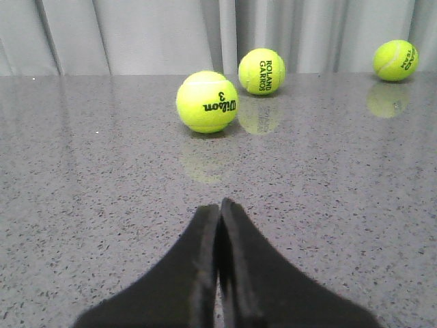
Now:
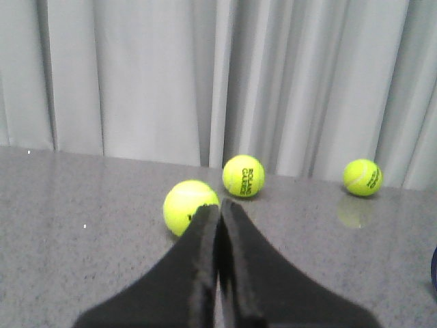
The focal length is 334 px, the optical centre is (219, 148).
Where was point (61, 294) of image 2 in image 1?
[79, 191]
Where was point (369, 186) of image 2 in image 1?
[404, 68]
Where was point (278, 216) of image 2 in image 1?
[303, 107]
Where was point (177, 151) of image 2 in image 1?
[187, 60]
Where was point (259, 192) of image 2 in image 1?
[280, 88]
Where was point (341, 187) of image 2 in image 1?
[371, 76]
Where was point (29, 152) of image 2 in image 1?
[33, 78]
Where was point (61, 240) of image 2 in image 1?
[75, 147]
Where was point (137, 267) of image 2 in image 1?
[156, 162]
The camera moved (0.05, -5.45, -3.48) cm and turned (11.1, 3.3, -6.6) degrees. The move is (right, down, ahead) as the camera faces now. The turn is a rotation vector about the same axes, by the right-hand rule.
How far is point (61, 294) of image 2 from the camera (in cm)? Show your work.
Match in image 1: (79, 191)
Lens distortion: small
Corrected for the turn = (79, 191) rotated by (-11.1, -3.3, 6.6) degrees = (41, 242)
Parallax in y = 242 - 294 = -52 px
Pixels from centre = 242 - 148 = 94 px
Depth = (focal length × move down - pixels from centre × move ahead) / parallax = (334 × (-5.45) - 94 × (-3.48)) / (-52) = (-1820.3 - (-327.12)) / (-52) = -1493.18 / (-52) = 28.7 cm
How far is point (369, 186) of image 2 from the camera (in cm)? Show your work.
Match in image 1: (404, 68)
Lens distortion: small
Corrected for the turn = (404, 68) rotated by (-11.1, -3.3, 6.6) degrees = (380, 155)
Parallax in y = 155 - 186 = -31 px
Pixels from centre = 155 - 148 = 7 px
Depth = (focal length × move down - pixels from centre × move ahead) / parallax = (334 × (-5.45) - 7 × (-3.48)) / (-31) = (-1820.3 - (-24.36)) / (-31) = -1795.94 / (-31) = 57.9 cm
